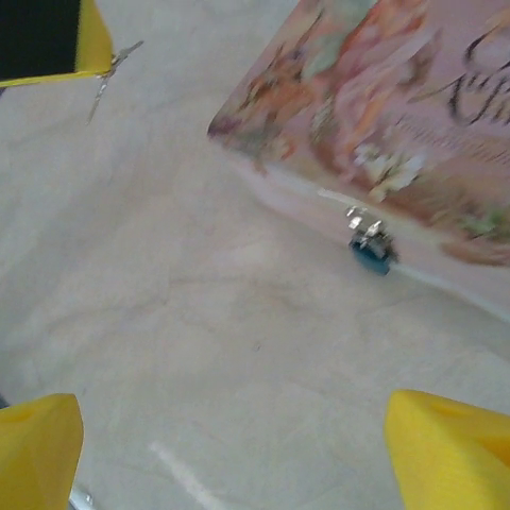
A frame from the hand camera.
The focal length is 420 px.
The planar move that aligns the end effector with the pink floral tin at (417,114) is 102 millimeters to the right and 42 millimeters up.
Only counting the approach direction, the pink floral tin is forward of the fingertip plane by 168 millimeters.
